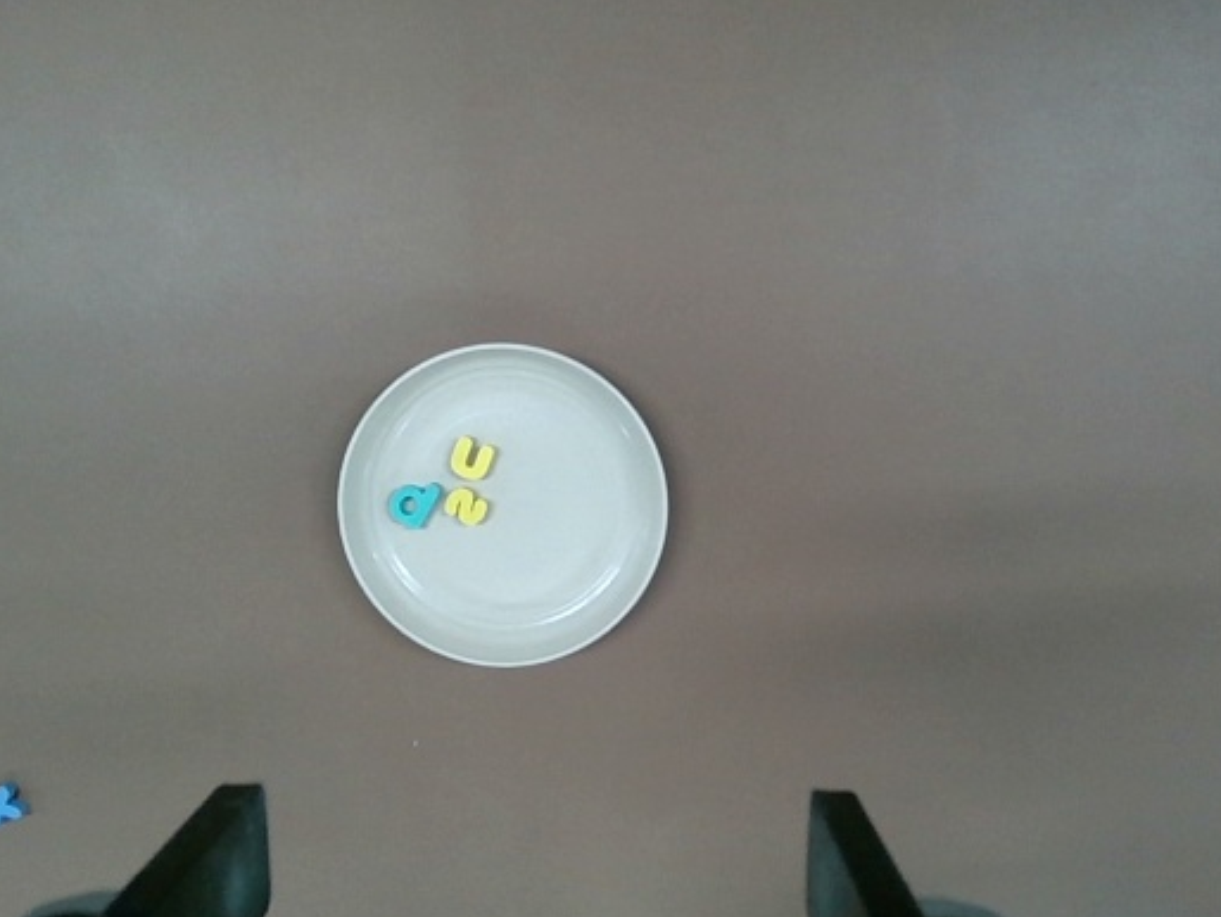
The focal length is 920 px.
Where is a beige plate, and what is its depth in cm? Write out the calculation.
Location: (554, 592)
Edge pixels: (338, 504), (668, 504)
Apparent size = 668 - 338 = 330 px
Actual size ≈ 19.9 cm
Depth = focal length · actual size / apparent size = 920 · 19.9 / 330 = 55.5 cm
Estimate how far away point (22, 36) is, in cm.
53.3
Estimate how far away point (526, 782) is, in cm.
60.9
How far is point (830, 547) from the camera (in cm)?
58.4
